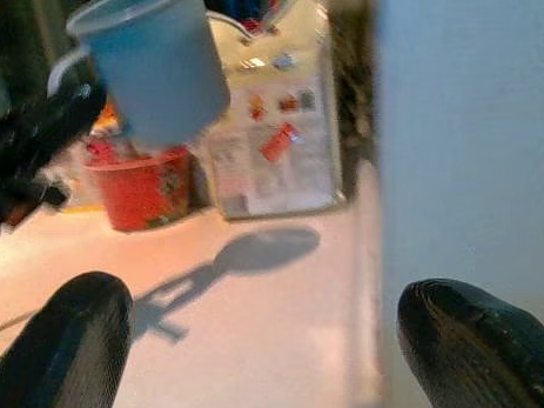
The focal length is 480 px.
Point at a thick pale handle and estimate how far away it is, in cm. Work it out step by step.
Pixel: (78, 54)
Edges: (47, 87), (83, 45)
Size in the image = sqrt((83 - 47)^2 + (87 - 45)^2) = 55 px
Real size: about 3.2 cm
Depth = focal length * real size / size in the image = 480 * 3.2 / 55 = 27.9 cm
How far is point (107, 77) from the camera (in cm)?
27.3
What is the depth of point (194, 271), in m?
0.42
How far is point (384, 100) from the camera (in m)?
0.15
